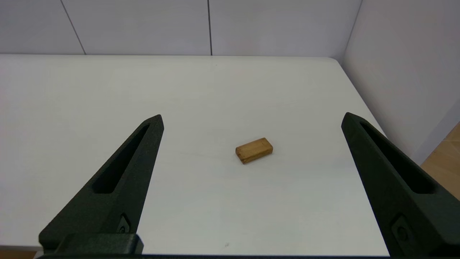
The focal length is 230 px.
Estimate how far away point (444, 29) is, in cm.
35.9
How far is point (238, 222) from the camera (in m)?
0.320
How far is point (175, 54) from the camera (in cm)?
72.7
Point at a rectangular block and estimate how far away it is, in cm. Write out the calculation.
Pixel: (257, 148)
Edge pixels: (238, 156), (270, 143)
Apparent span = √((270 - 238)² + (156 - 143)²) = 35 px
Real span ≈ 6.2 cm
Depth = focal length × real span / apparent span = 230 × 6.2 / 35 = 40.7 cm
